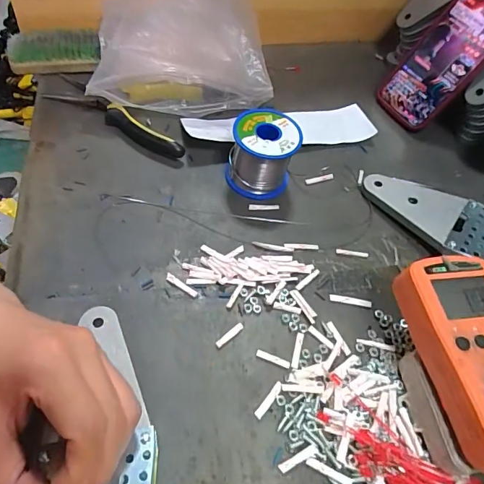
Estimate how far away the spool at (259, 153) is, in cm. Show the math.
Endpoints: (262, 108), (262, 199)
Physical size ≈ 9.1 cm
Apparent size = 199 - 108 = 91 px
Focal length ≈ 410 px
Distance = focal length * physical size / apparent size = 410 * 9.1 / 91 = 41.0 cm
